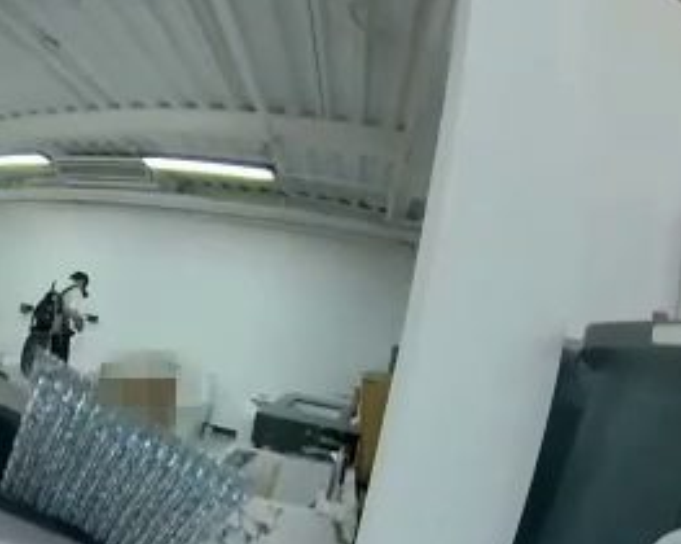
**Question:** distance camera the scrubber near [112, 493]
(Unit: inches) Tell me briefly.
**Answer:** The scrubber near [112, 493] lies at roughly 4.2 in from the camera.

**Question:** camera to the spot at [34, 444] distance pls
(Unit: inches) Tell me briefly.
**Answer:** The depth of the spot at [34, 444] is 4.0 in.

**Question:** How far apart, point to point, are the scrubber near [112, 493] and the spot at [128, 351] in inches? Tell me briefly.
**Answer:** Between the scrubber near [112, 493] and the spot at [128, 351], the distance is 188.7 in.

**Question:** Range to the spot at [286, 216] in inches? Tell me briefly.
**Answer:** Along the camera's viewing axis, the spot at [286, 216] is 166.9 in out.

